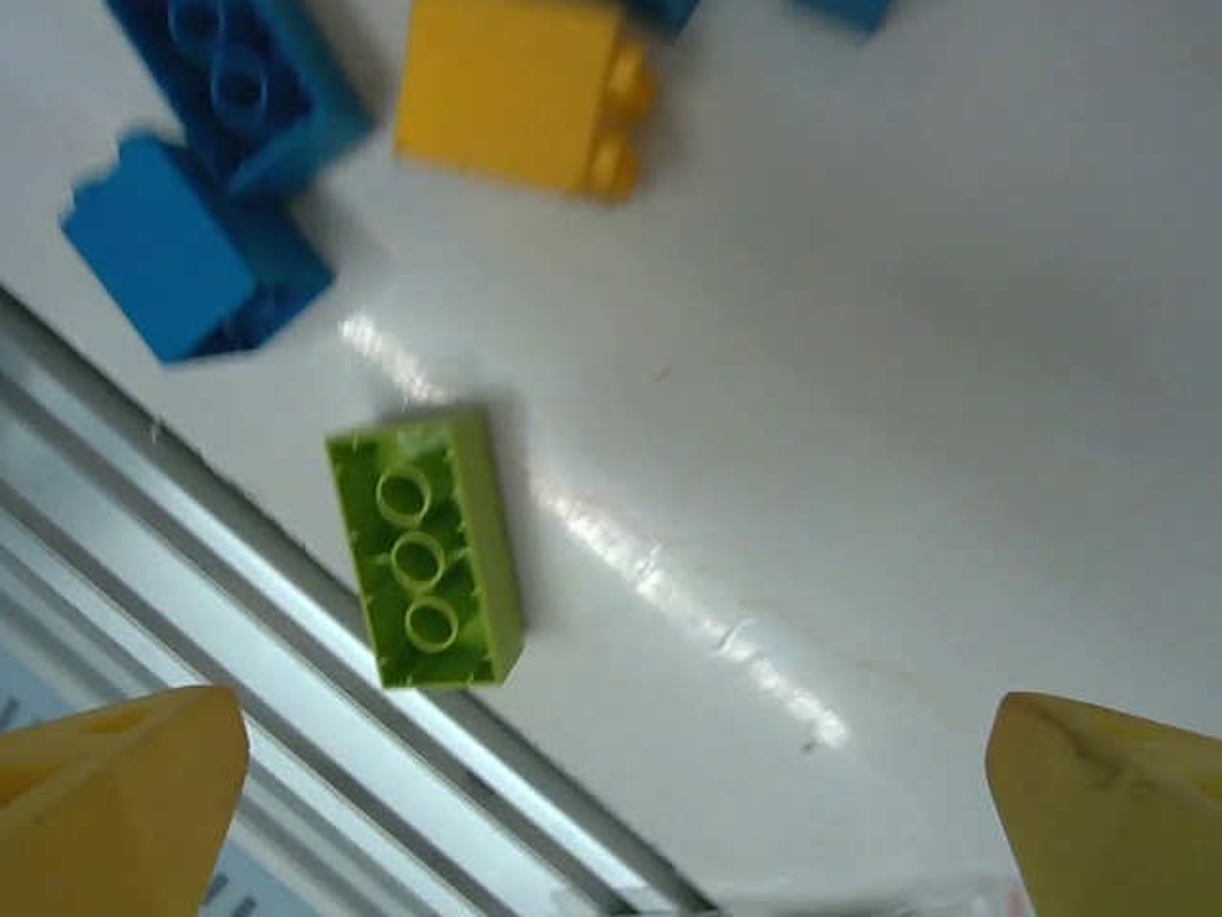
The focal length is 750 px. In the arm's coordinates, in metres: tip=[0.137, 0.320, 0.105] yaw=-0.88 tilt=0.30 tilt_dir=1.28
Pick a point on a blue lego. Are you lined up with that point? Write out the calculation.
Blue lego: at (210, 272)
Spot straight below the gripper: (682, 518)
Gap right in the picture ≈ -0.098 m
Gap up in the picture ≈ 0.057 m
Picture right, in the arm's axes = (cos(yaw), sin(yaw)) = (cos(-0.88), sin(-0.88)) = (0.637, -0.771)
Picture up, in the arm's axes = (-sin(yaw), cos(yaw)) = (0.771, 0.637)
Move = gap right · picture right + gap up · picture up = -0.098 · (0.637, -0.771) + 0.057 · (0.771, 0.637) = (-0.018, 0.112) m
New position = tip + move = (0.137, 0.320) + (-0.018, 0.112) = (0.119, 0.432) m
Length of the move = √((-0.018)² + 0.112²) = 0.113 m
Lined up (within 0.02 m)? 0.113 ≥ 0.02, so no
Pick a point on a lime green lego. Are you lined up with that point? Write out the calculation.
Lime green lego: at (417, 488)
Spot straight below the gripper: (682, 518)
Gap right in the picture ≈ -0.062 m
Gap up in the picture ≈ 0.008 m
Picture right, in the arm's axes = (cos(yaw), sin(yaw)) = (cos(-0.88), sin(-0.88)) = (0.637, -0.771)
Picture up, in the arm's axes = (-sin(yaw), cos(yaw)) = (0.771, 0.637)
Move = gap right · picture right + gap up · picture up = -0.062 · (0.637, -0.771) + 0.008 · (0.771, 0.637) = (-0.033, 0.053) m
New position = tip + move = (0.137, 0.320) + (-0.033, 0.053) = (0.104, 0.373) m
Length of the move = √((-0.033)² + 0.053²) = 0.062 m
Lined up (within 0.02 m)? 0.062 ≥ 0.02, so no
